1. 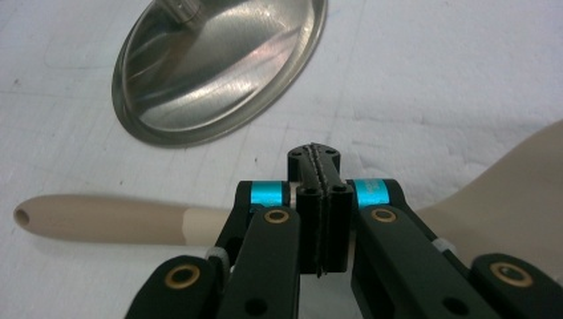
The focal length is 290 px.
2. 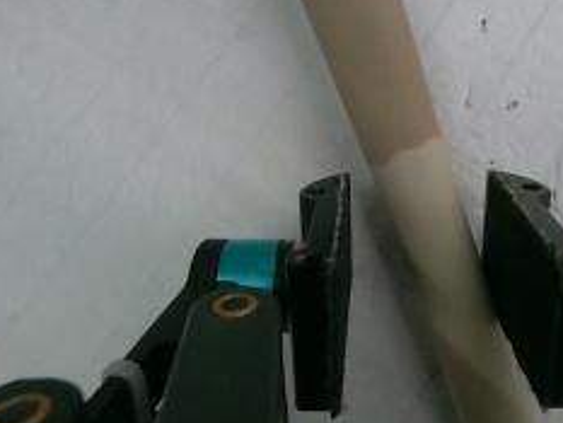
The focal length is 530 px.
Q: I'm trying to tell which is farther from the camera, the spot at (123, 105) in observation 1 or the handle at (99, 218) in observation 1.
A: spot at (123, 105) in observation 1
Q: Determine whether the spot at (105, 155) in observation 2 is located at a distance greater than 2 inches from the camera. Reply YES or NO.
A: YES
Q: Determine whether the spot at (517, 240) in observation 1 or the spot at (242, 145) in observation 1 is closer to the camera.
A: spot at (517, 240) in observation 1
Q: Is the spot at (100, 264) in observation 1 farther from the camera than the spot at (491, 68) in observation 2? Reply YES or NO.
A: YES
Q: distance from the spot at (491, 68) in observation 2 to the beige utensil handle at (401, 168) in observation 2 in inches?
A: 1.8
